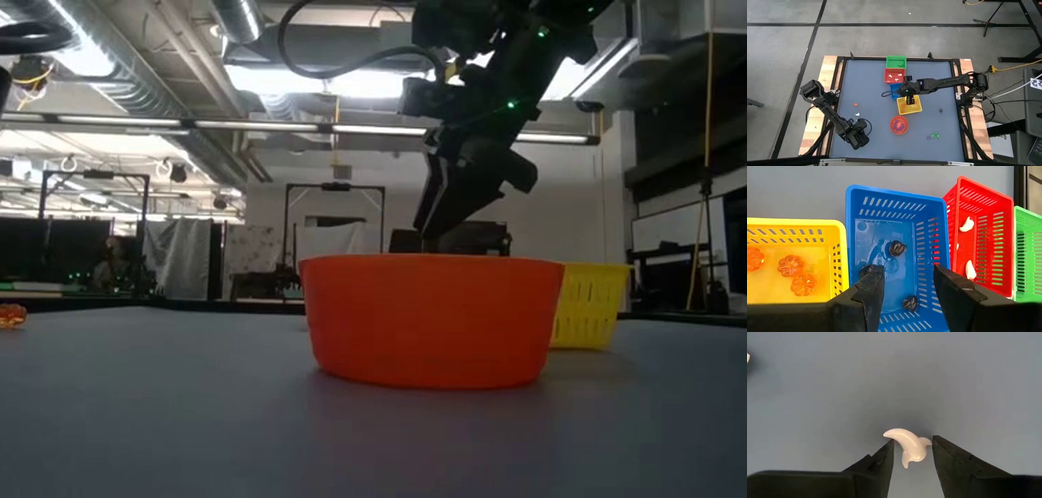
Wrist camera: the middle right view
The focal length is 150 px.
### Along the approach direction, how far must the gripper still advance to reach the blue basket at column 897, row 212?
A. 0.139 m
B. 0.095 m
B. 0.095 m

